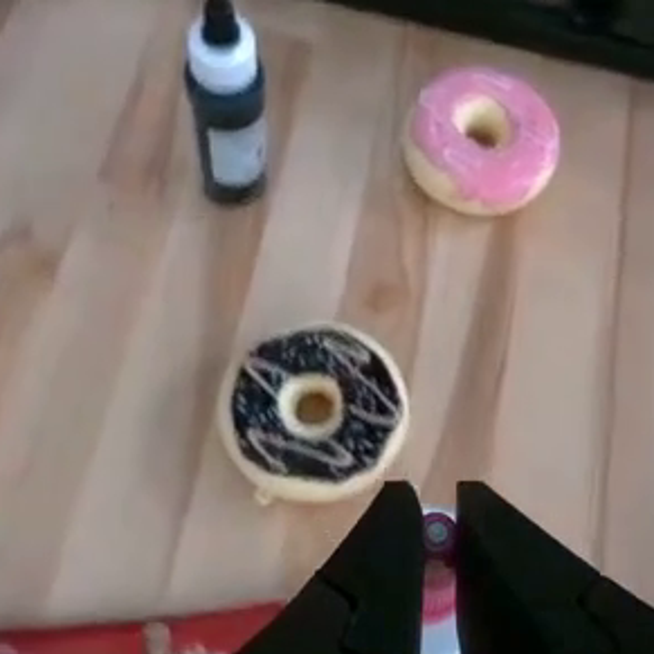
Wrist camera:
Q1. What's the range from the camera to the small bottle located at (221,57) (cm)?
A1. 28.7 centimetres

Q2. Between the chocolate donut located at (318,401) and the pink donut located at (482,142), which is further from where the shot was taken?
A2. the pink donut

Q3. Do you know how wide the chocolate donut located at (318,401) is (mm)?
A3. 78 millimetres

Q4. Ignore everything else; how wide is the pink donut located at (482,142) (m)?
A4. 0.076 metres

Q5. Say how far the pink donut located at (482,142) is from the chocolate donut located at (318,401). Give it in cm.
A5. 17.0 centimetres

